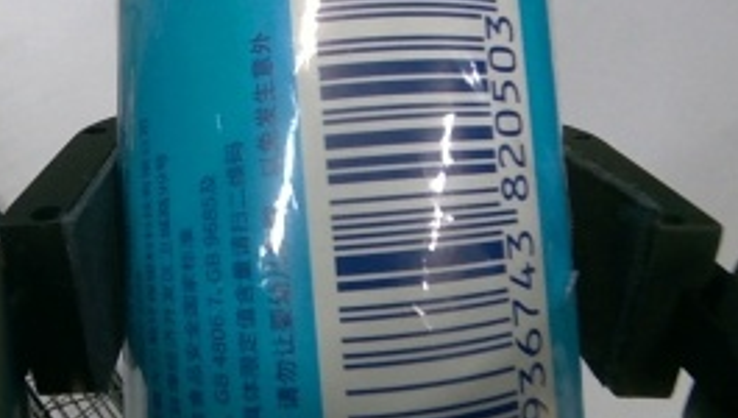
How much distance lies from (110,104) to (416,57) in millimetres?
265

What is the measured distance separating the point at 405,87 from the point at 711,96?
0.33m

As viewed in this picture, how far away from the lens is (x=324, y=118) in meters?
0.07

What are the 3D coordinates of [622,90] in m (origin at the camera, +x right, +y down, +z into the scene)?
(0.134, -0.064, 0.337)

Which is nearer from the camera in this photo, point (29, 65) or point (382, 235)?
point (382, 235)

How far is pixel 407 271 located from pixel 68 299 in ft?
0.14

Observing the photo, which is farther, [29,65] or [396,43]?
[29,65]

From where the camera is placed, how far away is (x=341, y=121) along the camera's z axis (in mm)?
67

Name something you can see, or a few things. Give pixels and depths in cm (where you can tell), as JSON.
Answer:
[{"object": "white barcode label", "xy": [419, 243], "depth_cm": 6.8}, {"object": "blue can", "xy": [260, 48]}]

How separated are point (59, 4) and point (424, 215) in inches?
12.26

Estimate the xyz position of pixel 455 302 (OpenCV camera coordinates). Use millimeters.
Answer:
(9, 10, 69)

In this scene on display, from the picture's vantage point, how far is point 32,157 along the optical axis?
0.28 metres

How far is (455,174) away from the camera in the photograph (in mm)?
69

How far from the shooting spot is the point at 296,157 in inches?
2.61

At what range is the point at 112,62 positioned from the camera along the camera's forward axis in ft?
0.98

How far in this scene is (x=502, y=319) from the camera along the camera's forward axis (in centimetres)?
7.2

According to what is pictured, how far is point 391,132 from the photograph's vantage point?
0.07 m
